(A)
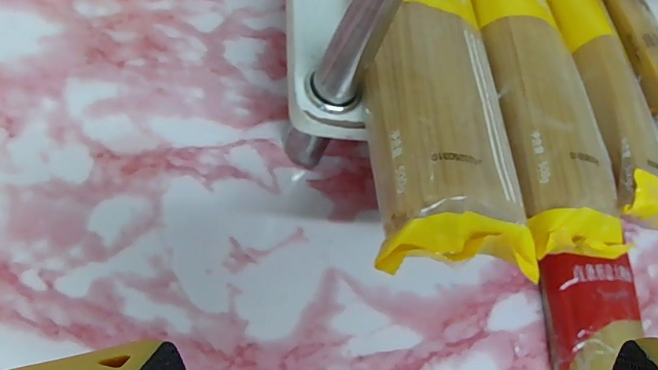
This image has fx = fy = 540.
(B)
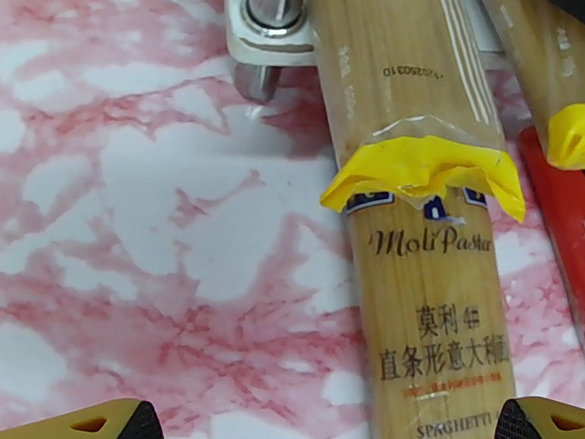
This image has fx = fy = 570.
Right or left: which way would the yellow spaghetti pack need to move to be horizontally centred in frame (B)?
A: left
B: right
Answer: A
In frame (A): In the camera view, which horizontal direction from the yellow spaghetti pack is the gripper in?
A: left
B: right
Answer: A
